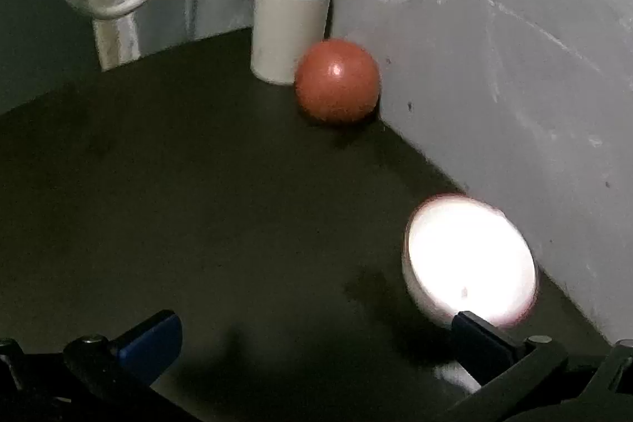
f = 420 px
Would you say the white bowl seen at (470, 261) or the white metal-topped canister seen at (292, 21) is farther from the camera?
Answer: white metal-topped canister
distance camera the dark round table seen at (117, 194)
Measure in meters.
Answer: 0.273
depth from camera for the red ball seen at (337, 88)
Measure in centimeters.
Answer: 30.8
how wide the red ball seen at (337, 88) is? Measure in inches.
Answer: 2.7
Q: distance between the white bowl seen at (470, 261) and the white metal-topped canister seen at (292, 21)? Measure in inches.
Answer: 9.4
